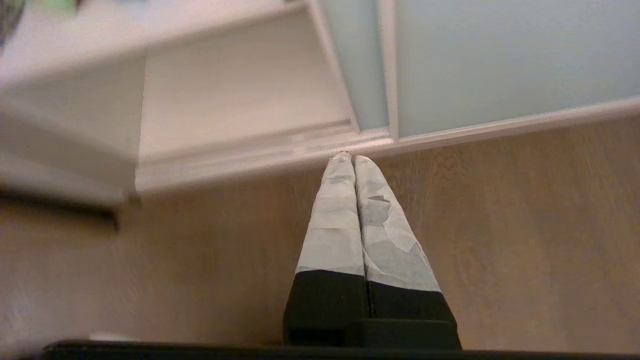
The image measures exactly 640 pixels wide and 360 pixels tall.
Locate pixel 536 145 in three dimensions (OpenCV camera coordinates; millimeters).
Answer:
(641, -105, 947)

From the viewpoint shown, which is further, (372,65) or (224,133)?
(224,133)

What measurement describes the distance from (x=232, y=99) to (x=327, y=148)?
37.9 centimetres

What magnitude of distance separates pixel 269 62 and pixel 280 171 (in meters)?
0.379

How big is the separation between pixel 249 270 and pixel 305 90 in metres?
0.599

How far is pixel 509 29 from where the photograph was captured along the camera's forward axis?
52.4 cm

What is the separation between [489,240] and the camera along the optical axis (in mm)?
897

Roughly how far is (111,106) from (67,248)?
1.871 ft

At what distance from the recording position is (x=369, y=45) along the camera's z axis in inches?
22.60

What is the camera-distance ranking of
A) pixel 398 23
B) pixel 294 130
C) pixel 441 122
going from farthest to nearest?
pixel 294 130 → pixel 441 122 → pixel 398 23

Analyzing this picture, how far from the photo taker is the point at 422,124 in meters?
0.838

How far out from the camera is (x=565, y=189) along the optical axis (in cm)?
89.2

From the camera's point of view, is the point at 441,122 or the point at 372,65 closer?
the point at 372,65

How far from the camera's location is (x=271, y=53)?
1098 millimetres

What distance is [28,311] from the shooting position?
44.27 inches

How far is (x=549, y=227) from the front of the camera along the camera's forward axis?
872 millimetres

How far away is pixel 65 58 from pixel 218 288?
0.714m

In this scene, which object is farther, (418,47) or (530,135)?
(530,135)

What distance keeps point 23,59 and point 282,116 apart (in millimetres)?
617

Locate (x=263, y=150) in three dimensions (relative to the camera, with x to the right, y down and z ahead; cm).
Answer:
(-18.3, -9.7, 102.5)

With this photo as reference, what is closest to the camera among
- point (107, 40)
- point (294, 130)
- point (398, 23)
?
point (398, 23)

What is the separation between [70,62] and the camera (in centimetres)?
61.5

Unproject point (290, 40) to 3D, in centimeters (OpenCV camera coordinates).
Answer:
(-10.6, -48.0, 109.6)
